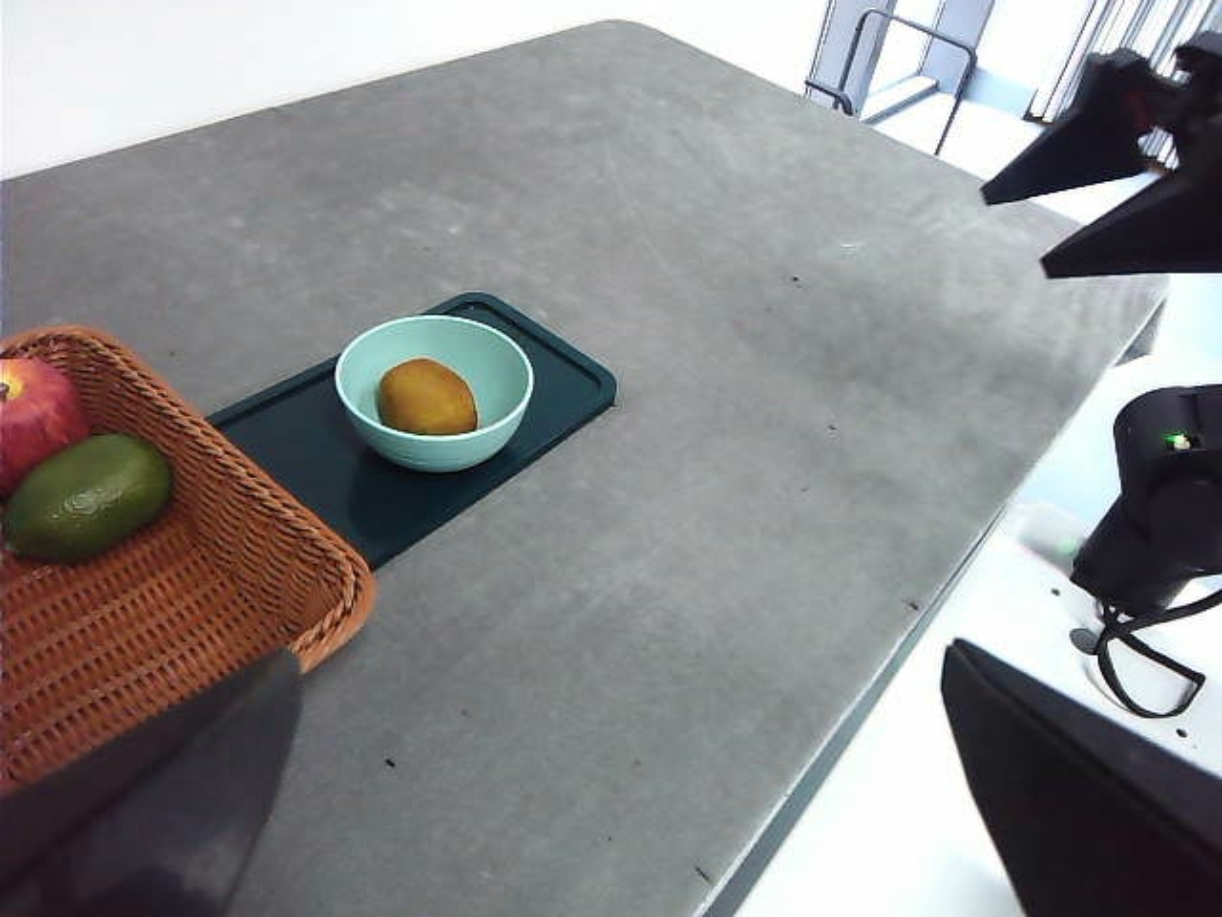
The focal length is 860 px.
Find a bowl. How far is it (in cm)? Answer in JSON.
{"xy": [436, 451], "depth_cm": 51.9}
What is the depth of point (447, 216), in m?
0.782
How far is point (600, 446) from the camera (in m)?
0.603
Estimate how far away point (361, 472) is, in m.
0.552
